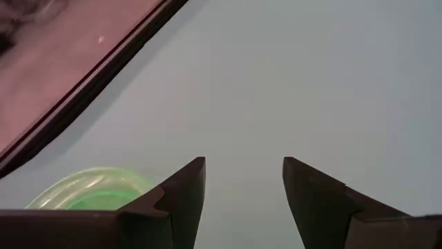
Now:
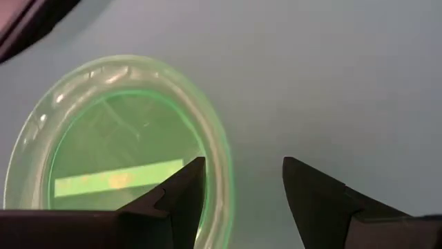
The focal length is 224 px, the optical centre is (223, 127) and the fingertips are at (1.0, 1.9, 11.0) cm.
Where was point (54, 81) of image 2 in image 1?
[43, 190]
